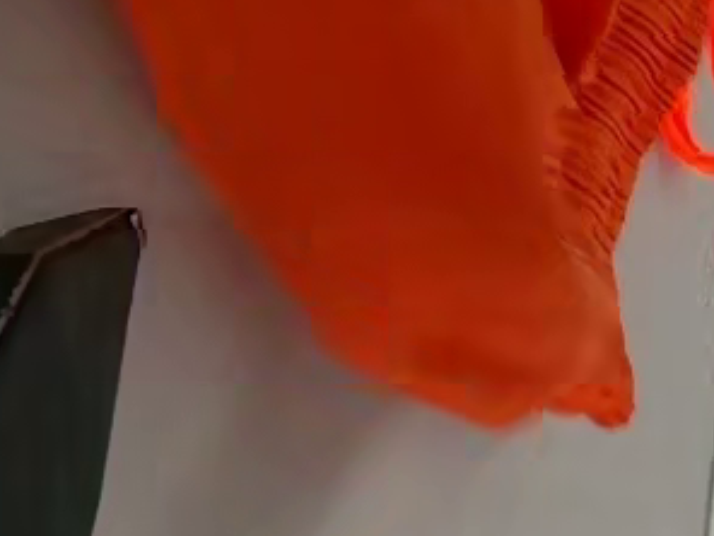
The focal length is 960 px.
What is the true 3D distance from the point at (97, 484) to the point at (338, 293)?
3.2 cm
When you look at this photo, can you tell me which of the two, the point at (244, 370) or the point at (47, 124), is positioned farther away from the camera that took it?
the point at (244, 370)
Estimate the real-world distance between the point at (606, 167) and the point at (47, 124).
6.5 cm
Could you tell me how far apart the point at (39, 199) and the point at (601, 15) really are?
6.3 cm
